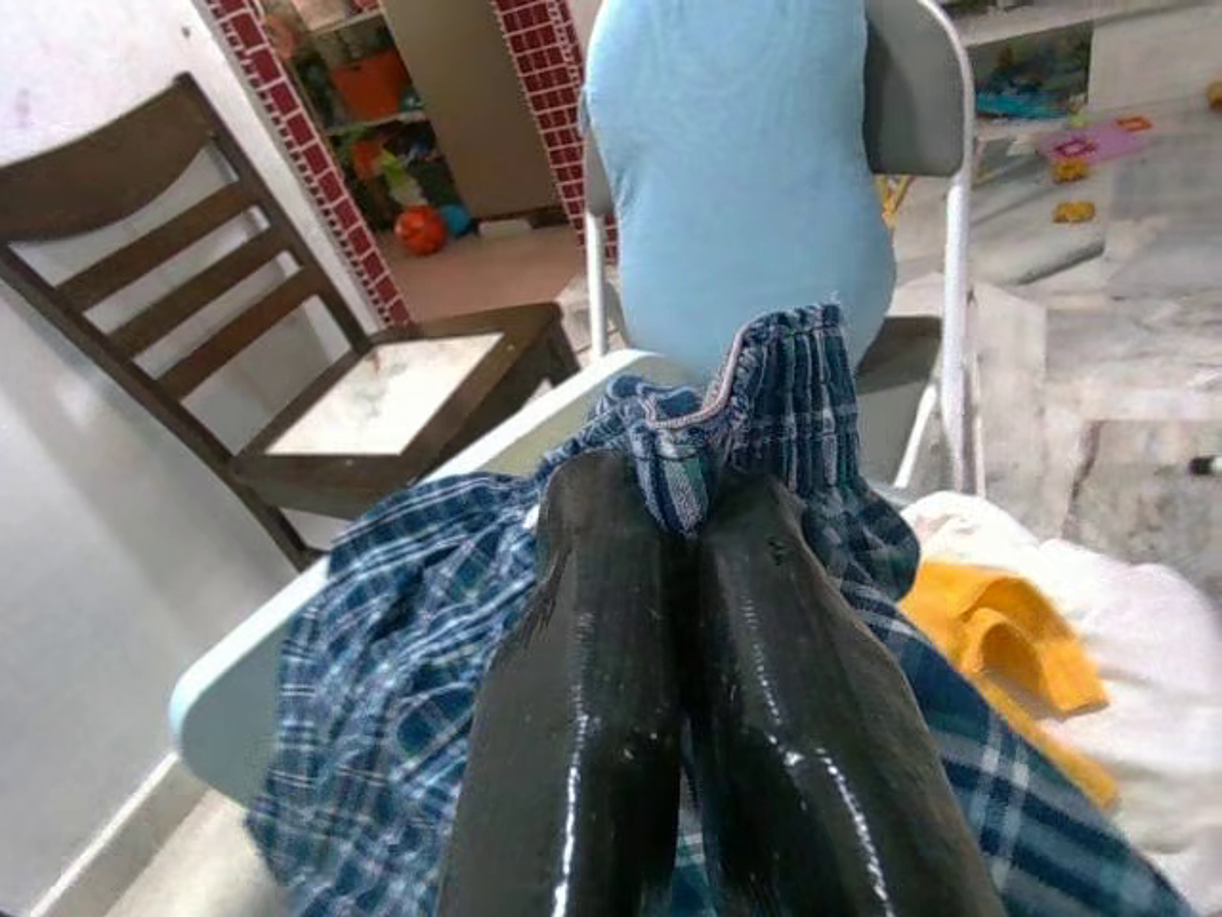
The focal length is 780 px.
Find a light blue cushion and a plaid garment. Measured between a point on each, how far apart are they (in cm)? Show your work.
Light blue cushion: pixel (728, 104), depth ~ 75.5 cm
Plaid garment: pixel (388, 654), depth ~ 29.6 cm
Gap across the image ~ 46.2 cm
Depth gap = 75.5 - 29.6 = 45.9 cm
Straight-line distance = sqrt(gap across the image**2 + depth gap**2) = sqrt(46.2**2 + 45.9**2) = 65.1 cm
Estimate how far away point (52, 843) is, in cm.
101.5
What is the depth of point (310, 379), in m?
1.298
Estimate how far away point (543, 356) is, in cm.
105.5
